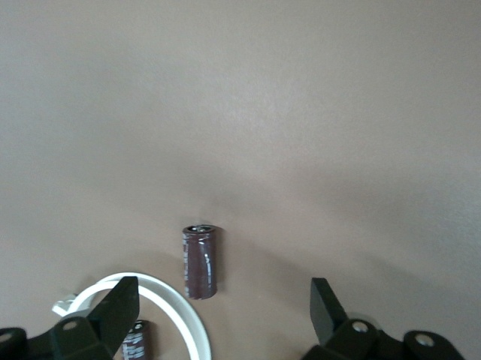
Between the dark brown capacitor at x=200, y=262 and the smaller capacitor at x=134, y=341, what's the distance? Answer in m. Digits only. 0.116
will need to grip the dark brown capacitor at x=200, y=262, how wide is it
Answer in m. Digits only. 0.028
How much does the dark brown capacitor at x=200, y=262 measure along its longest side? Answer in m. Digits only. 0.065
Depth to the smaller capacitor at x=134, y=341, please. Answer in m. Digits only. 0.285
